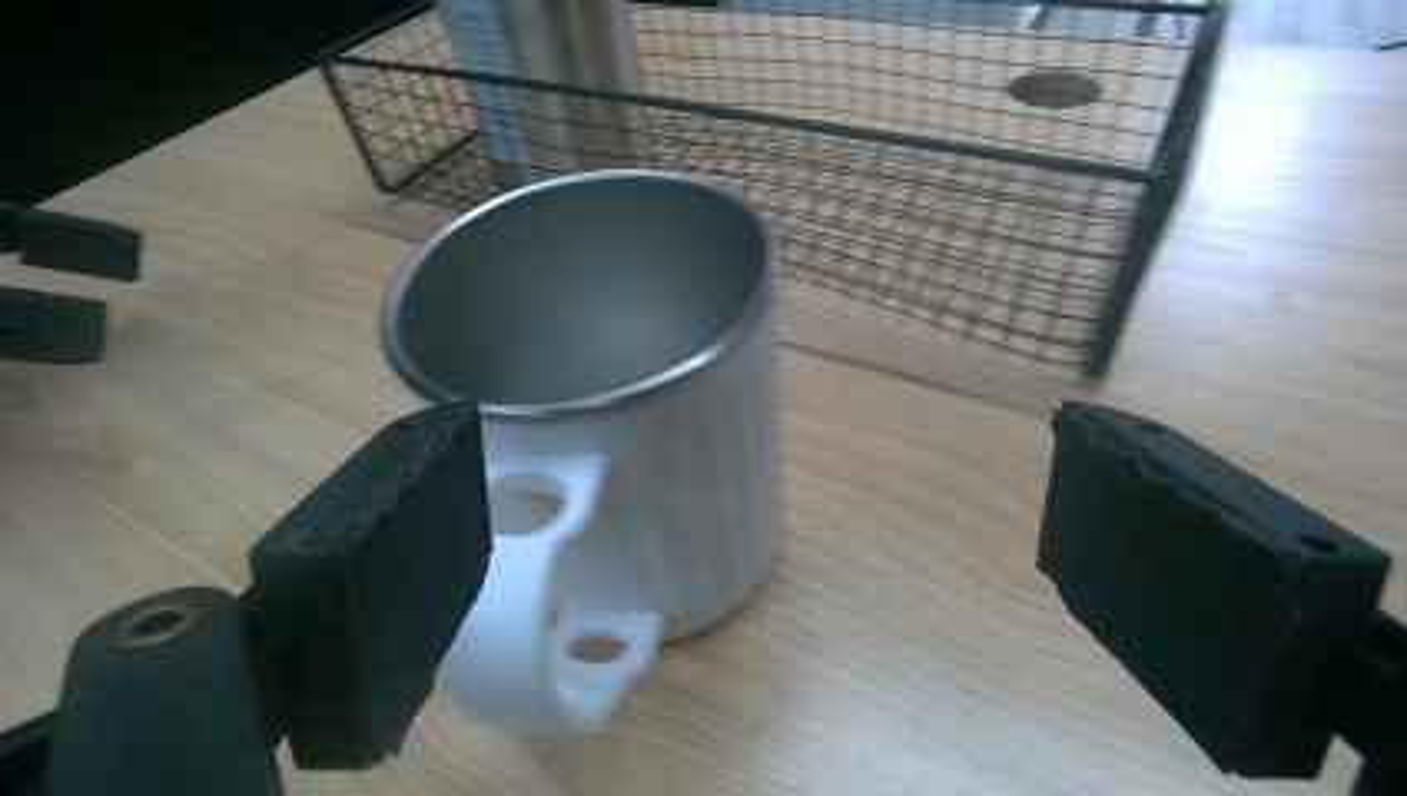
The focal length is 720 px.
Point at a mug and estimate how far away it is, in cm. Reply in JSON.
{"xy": [612, 399], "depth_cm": 12.7}
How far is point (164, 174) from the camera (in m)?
0.48
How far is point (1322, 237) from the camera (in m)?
0.29
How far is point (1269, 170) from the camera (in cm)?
32.4
